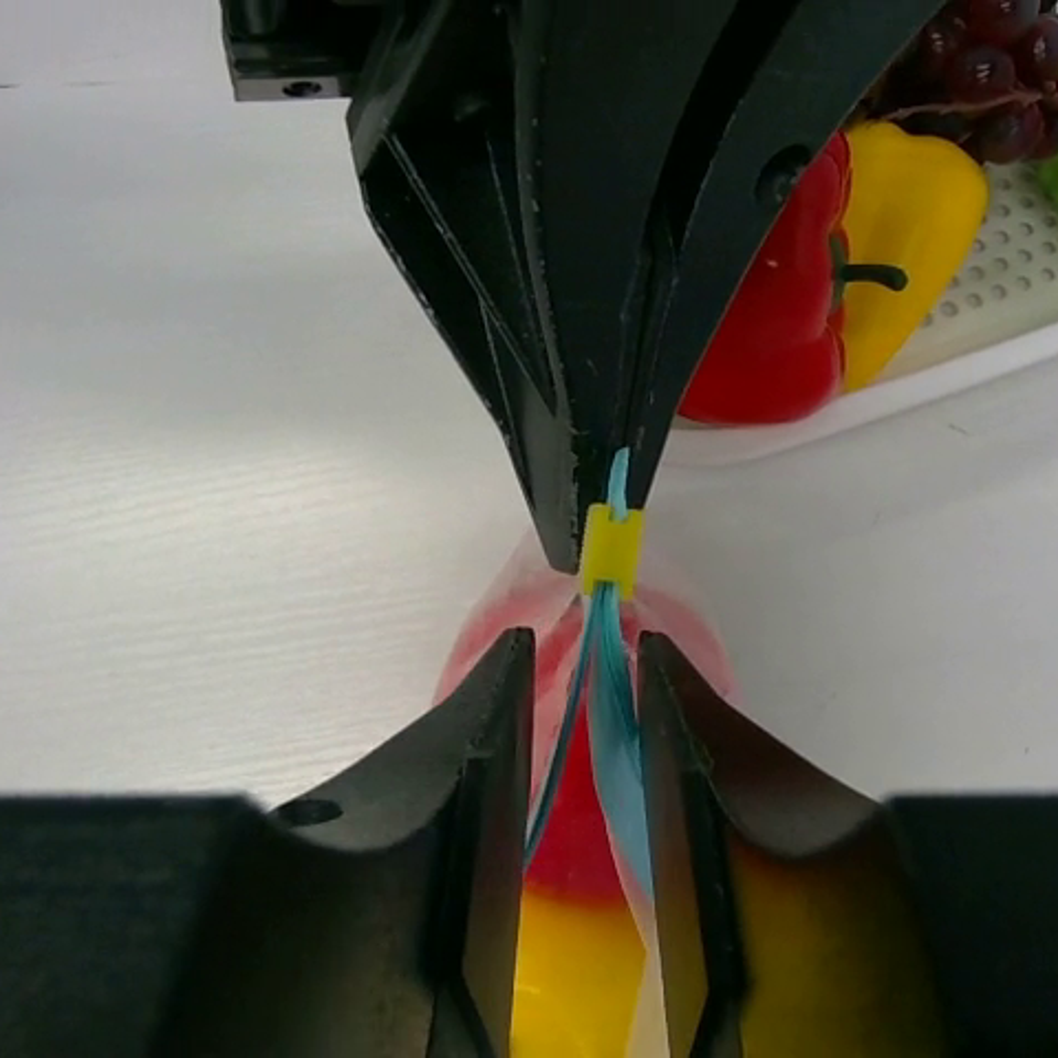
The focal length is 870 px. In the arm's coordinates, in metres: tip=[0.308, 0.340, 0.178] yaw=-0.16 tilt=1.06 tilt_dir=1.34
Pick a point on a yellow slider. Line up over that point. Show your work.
Yellow slider: at (607, 543)
Where the gripper would land: (582, 650)
Gap right in the image ≈ 0.002 m
Gap up in the image ≈ 0.017 m
Image right, in the arm's axes = (cos(yaw), sin(yaw)) = (cos(-0.16), sin(-0.16)) = (0.987, -0.159)
Image up, in the arm's axes = (-sin(yaw), cos(yaw)) = (0.159, 0.987)
Move = gap right × image right + gap up × image up = 0.002 × (0.987, -0.159) + 0.017 × (0.159, 0.987) = (0.005, 0.016) m
Target = tip + move = (0.308, 0.340) + (0.005, 0.016) = (0.313, 0.356) m
Distance to move = √(0.005² + 0.016²) = 0.017 m
Lined up before moving (within 0.02 m)? 0.017 < 0.02, so yes
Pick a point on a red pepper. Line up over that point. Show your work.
Red pepper: at (772, 309)
Where the gripper would land: (582, 650)
Gap right in the image ≈ 0.050 m
Gap up in the image ≈ 0.082 m
Image right, in the arm's axes = (cos(yaw), sin(yaw)) = (cos(-0.16), sin(-0.16)) = (0.987, -0.159)
Image up, in the arm's axes = (-sin(yaw), cos(yaw)) = (0.159, 0.987)
Move = gap right × image right + gap up × image up = 0.050 × (0.987, -0.159) + 0.082 × (0.159, 0.987) = (0.062, 0.073) m
Target = tip + move = (0.308, 0.340) + (0.062, 0.073) = (0.370, 0.413) m
Distance to move = √(0.062² + 0.073²) = 0.096 m
Lined up before moving (within 0.02 m)? 0.096 ≥ 0.02, so no
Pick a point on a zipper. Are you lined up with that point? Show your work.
Zipper: at (616, 739)
Where the gripper would land: (582, 650)
Gap right in the image ≈ 0.006 m
Gap up in the image ≈ -0.015 m
Image right, in the arm's axes = (cos(yaw), sin(yaw)) = (cos(-0.16), sin(-0.16)) = (0.987, -0.159)
Image up, in the arm's axes = (-sin(yaw), cos(yaw)) = (0.159, 0.987)
Move = gap right × image right + gap up × image up = 0.006 × (0.987, -0.159) + (-0.015) × (0.159, 0.987) = (0.004, -0.016) m
Target = tip + move = (0.308, 0.340) + (0.004, -0.016) = (0.312, 0.324) m
Distance to move = √(0.004² + (-0.016)²) = 0.016 m
Lined up (within 0.02 m)? 0.016 < 0.02, so yes
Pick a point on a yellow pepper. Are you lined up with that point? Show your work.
Yellow pepper: at (913, 210)
Where the gripper would land: (582, 650)
Gap right in the image ≈ 0.115 m
Gap up in the image ≈ 0.142 m
Image right, in the arm's axes = (cos(yaw), sin(yaw)) = (cos(-0.16), sin(-0.16)) = (0.987, -0.159)
Image up, in the arm's axes = (-sin(yaw), cos(yaw)) = (0.159, 0.987)
Move = gap right × image right + gap up × image up = 0.115 × (0.987, -0.159) + 0.142 × (0.159, 0.987) = (0.136, 0.122) m
Target = tip + move = (0.308, 0.340) + (0.136, 0.122) = (0.444, 0.462) m
Distance to move = √(0.136² + 0.122²) = 0.183 m
Lined up (within 0.02 m)? 0.183 ≥ 0.02, so no
